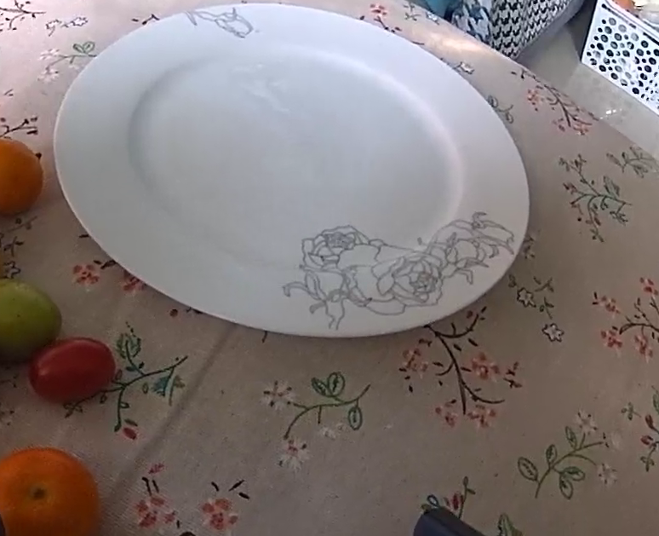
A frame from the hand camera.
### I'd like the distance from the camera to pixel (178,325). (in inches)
The estimated depth of pixel (178,325) from the camera is 8.3 inches.

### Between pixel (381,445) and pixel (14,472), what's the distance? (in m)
Pixel (14,472) lies at a distance from pixel (381,445) of about 0.113 meters.

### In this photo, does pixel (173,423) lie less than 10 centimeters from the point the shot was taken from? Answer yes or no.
No.

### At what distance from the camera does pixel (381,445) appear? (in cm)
Pixel (381,445) sits 19.9 centimeters from the camera.

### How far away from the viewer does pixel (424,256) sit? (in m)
Pixel (424,256) lies at roughly 0.240 meters from the camera.

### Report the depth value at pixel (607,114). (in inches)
Measured from the camera, pixel (607,114) is 42.7 inches away.

